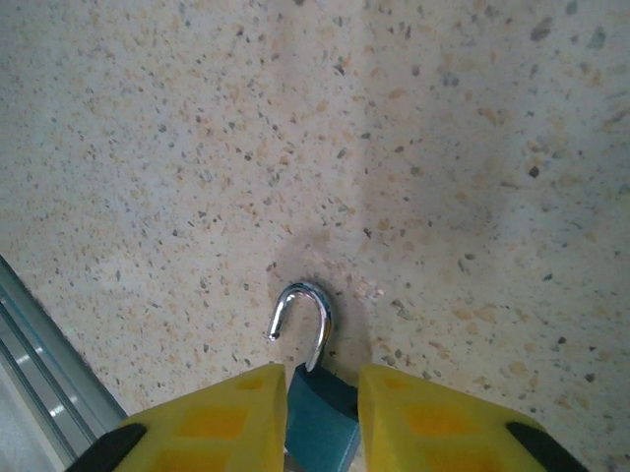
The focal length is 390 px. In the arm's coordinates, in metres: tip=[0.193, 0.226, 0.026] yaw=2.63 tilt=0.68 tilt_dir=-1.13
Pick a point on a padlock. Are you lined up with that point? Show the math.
Padlock: at (319, 408)
Going straight down, the gripper lands at: (357, 358)
Error right in the picture ≈ -0.007 m
Error up in the picture ≈ -0.012 m
Picture right, in the arm's axes = (cos(yaw), sin(yaw)) = (cos(2.63), sin(2.63)) = (-0.872, 0.490)
Picture up, in the arm's axes = (-sin(yaw), cos(yaw)) = (-0.490, -0.872)
Move = error right · picture right + error up · picture up = -0.007 · (-0.872, 0.490) + (-0.012) · (-0.490, -0.872) = (0.012, 0.007) m
New position = tip + move = (0.193, 0.226) + (0.012, 0.007) = (0.205, 0.233) m
Length of the move = √(0.012² + 0.007²) = 0.014 m
Lined up (within 0.02 m)? 0.014 < 0.02, so yes
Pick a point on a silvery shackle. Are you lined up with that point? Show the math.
Silvery shackle: at (315, 300)
Going straight down, the gripper lands at: (357, 358)
Error right in the picture ≈ -0.012 m
Error up in the picture ≈ 0.016 m
Picture right, in the arm's axes = (cos(yaw), sin(yaw)) = (cos(2.63), sin(2.63)) = (-0.872, 0.490)
Picture up, in the arm's axes = (-sin(yaw), cos(yaw)) = (-0.490, -0.872)
Move = error right · picture right + error up · picture up = -0.012 · (-0.872, 0.490) + 0.016 · (-0.490, -0.872) = (0.003, -0.020) m
New position = tip + move = (0.193, 0.226) + (0.003, -0.020) = (0.196, 0.206) m
Length of the move = √(0.003² + (-0.020)²) = 0.02022 m
Lined up (within 0.02 m)? 0.02022 ≥ 0.02, so no
